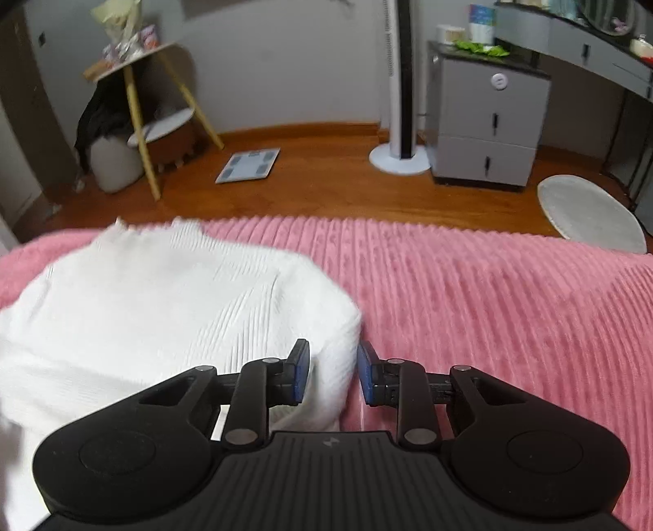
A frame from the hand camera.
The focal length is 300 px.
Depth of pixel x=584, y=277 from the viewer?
19.0 cm
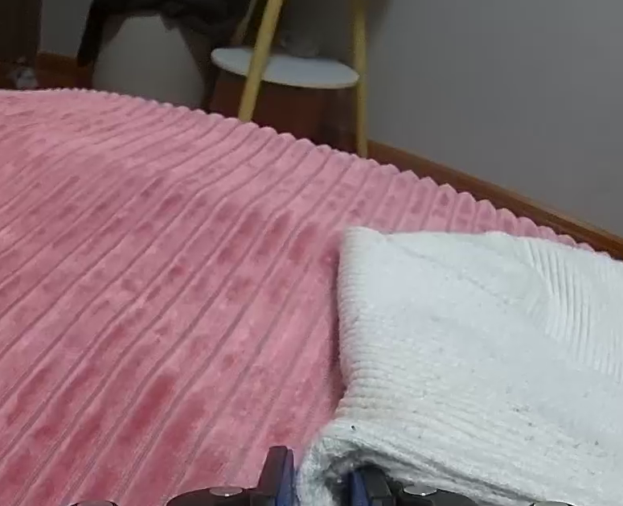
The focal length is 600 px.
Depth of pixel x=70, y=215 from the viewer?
25.7 cm
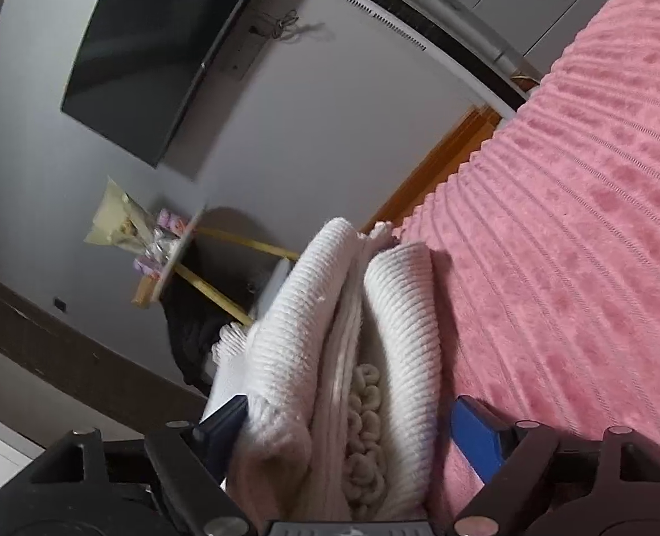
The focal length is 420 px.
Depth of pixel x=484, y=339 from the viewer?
15.4 cm
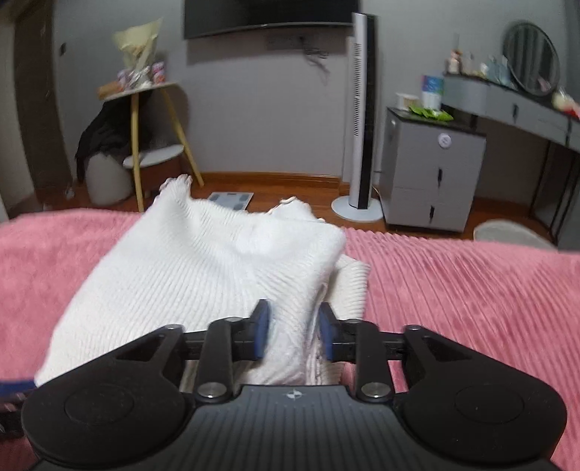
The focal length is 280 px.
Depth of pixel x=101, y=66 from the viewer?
140.6 cm
